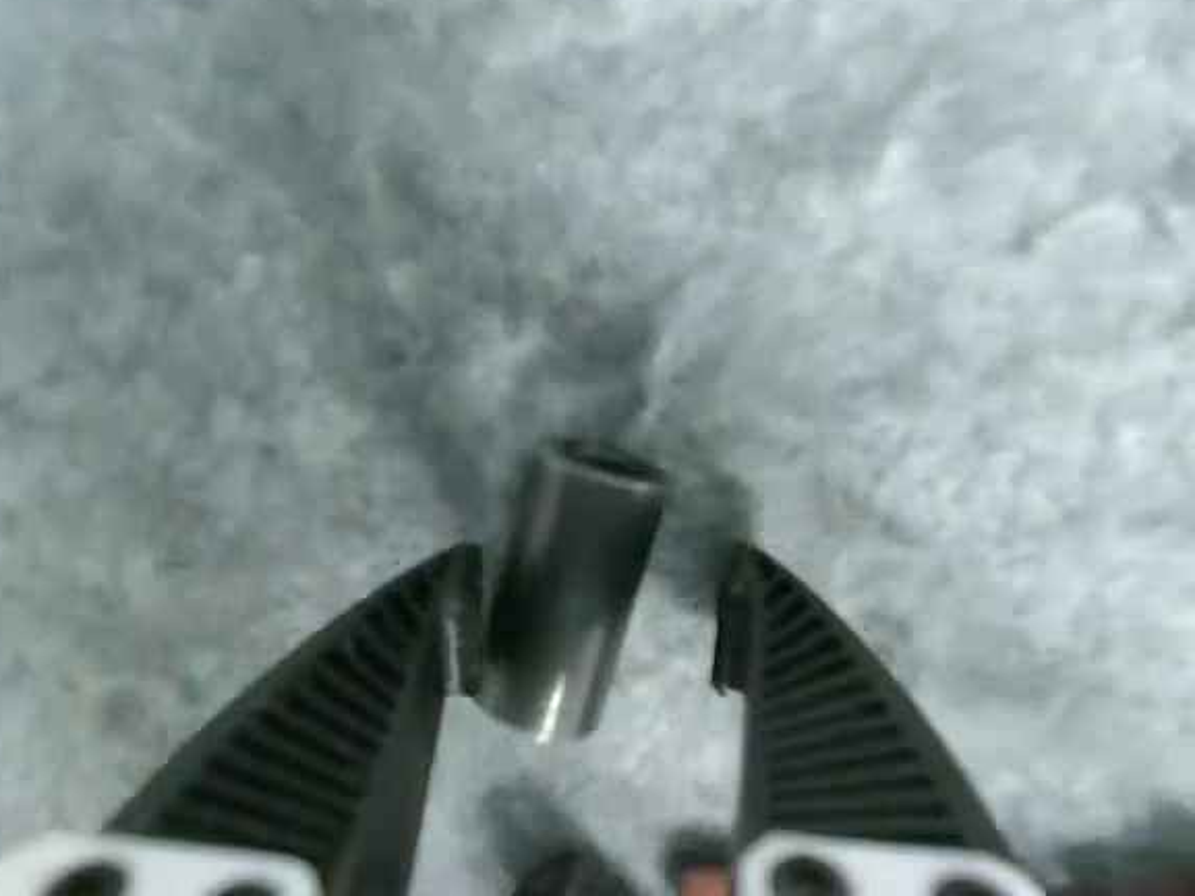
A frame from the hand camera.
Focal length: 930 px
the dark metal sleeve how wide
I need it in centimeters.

2 centimetres

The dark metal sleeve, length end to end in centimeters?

4 centimetres

